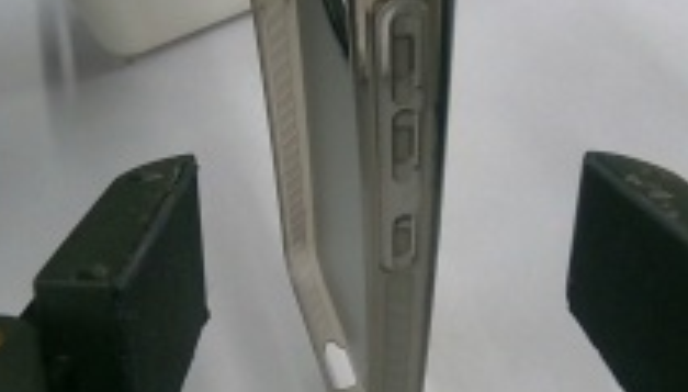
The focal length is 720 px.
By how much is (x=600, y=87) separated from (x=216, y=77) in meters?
0.175

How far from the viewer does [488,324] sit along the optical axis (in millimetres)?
235

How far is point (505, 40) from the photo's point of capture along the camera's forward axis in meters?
0.322

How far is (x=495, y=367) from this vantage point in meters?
0.225

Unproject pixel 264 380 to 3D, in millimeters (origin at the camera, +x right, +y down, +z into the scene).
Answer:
(-27, 62, 238)

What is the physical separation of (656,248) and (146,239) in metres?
0.061

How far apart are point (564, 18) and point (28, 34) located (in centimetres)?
28.8

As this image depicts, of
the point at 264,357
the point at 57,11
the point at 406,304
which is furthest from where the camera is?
the point at 57,11

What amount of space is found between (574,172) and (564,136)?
0.73 inches

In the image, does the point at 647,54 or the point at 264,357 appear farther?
the point at 647,54

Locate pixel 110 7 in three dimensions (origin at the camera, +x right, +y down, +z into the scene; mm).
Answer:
(-109, -87, 335)

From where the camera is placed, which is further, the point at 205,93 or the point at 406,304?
the point at 205,93

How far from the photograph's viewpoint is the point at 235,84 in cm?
33.9

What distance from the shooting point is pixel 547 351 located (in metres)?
0.225

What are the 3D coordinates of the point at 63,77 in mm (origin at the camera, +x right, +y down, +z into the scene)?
(-145, -61, 371)

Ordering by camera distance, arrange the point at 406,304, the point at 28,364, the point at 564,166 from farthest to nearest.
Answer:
1. the point at 564,166
2. the point at 406,304
3. the point at 28,364

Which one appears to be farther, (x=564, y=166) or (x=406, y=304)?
(x=564, y=166)

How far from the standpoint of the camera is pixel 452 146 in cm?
28.8

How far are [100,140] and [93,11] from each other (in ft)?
0.199

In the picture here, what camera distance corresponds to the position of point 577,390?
215mm

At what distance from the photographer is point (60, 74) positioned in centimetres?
37.3

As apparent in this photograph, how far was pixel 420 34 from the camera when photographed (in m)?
0.099

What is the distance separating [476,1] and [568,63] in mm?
62
